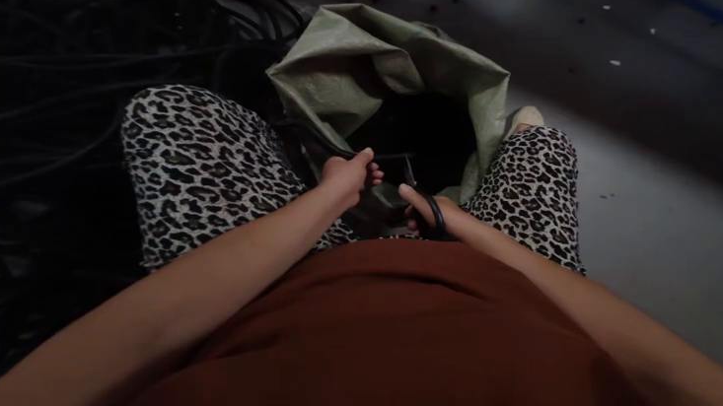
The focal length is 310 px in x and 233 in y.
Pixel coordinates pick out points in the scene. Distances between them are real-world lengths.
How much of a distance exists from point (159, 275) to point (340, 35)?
40.3 cm

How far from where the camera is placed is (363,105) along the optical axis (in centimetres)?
59.2

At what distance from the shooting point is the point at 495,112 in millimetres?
479

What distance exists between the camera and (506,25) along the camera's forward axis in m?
0.793

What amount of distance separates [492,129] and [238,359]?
0.477 meters

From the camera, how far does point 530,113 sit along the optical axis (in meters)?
0.770

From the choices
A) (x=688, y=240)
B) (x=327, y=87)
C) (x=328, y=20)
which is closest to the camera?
(x=328, y=20)

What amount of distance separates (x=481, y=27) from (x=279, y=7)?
1.961ft

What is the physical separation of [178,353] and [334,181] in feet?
0.710

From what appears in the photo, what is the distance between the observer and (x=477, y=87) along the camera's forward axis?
49.5cm

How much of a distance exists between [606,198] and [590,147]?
222mm

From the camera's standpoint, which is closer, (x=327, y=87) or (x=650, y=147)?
(x=327, y=87)

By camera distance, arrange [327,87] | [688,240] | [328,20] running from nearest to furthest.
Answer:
1. [328,20]
2. [327,87]
3. [688,240]

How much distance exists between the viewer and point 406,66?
0.480m

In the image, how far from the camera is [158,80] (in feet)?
1.962

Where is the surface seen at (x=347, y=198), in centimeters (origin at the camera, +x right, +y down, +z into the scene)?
(-1.5, -0.8, 39.6)

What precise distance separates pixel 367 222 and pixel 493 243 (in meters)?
0.328

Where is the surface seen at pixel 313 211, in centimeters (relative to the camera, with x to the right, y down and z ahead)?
(-4.8, 0.9, 35.9)

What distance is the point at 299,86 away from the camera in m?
0.497

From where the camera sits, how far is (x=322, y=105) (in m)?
0.541

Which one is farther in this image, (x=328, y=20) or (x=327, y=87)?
(x=327, y=87)

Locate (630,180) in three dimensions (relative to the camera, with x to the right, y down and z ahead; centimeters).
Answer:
(83.5, -7.2, 84.6)
